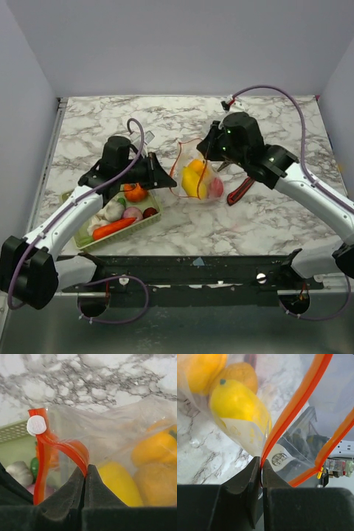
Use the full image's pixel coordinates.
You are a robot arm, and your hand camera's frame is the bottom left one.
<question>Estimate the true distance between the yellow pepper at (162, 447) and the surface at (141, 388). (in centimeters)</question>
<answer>about 17.0 cm</answer>
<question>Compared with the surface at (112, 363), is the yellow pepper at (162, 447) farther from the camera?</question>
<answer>no</answer>
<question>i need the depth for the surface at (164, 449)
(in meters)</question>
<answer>about 0.289 m</answer>
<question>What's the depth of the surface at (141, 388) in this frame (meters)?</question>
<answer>about 0.417 m</answer>
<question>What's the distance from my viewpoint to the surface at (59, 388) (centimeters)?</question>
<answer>about 51.3 cm</answer>
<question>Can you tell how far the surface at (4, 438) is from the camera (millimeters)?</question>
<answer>about 531 mm</answer>
